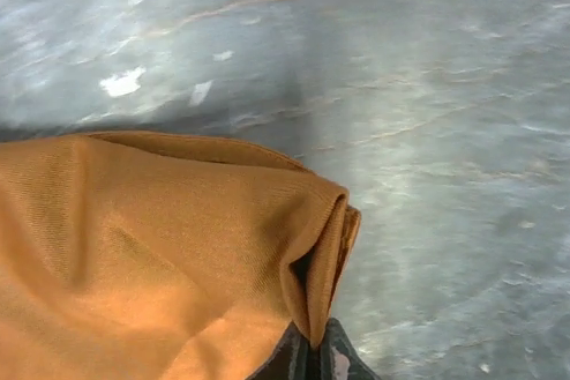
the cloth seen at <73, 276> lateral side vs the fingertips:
left
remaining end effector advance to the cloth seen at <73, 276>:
22mm
